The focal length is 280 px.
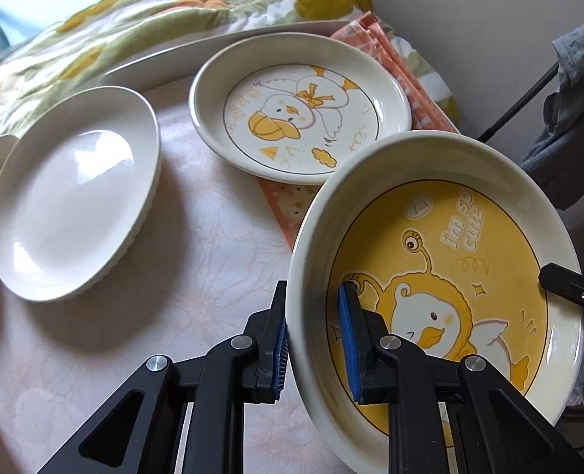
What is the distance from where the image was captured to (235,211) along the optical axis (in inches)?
7.36

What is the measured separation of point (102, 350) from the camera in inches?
5.65

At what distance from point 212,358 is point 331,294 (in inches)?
2.66

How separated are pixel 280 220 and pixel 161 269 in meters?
0.09

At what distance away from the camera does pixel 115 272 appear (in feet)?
0.53

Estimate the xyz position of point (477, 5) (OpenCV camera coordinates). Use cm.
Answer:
(45.2, -58.1, 40.3)

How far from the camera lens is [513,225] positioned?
0.488 feet

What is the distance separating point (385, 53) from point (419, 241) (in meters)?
0.18

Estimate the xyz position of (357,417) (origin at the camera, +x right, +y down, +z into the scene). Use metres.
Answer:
(0.027, 0.081, 0.103)

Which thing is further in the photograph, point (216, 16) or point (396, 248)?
point (216, 16)

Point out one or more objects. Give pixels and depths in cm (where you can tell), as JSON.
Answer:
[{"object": "yellow plate", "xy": [444, 286], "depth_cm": 13.4}, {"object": "orange cloth", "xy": [287, 209], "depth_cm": 19.1}, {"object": "table", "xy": [89, 373]}]

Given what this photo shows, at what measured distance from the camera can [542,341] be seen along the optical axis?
120 mm

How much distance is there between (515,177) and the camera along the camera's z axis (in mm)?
139

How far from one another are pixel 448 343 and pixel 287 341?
0.09 meters

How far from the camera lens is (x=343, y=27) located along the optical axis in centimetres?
21.7

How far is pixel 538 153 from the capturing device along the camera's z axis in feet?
0.91

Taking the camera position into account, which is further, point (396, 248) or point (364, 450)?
point (396, 248)

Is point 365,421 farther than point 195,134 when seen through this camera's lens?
No
